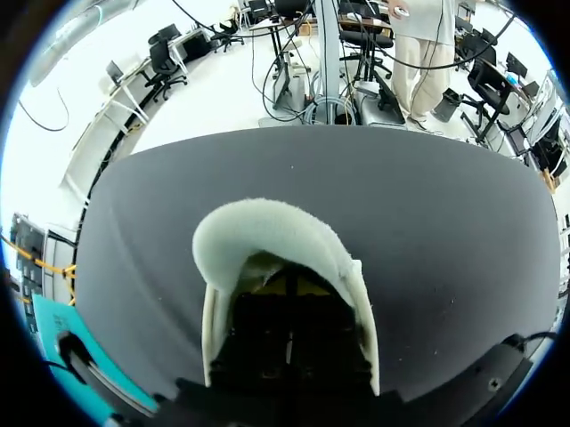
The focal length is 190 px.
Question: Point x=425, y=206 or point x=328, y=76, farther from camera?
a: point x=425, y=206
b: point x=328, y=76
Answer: b

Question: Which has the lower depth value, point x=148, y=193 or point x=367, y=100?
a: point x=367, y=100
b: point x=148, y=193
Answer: b

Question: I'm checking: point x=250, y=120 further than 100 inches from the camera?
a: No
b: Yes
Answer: a

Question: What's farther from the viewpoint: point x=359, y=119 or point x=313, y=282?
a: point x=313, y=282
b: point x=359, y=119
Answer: b

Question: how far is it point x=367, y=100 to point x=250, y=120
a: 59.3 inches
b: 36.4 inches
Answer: b

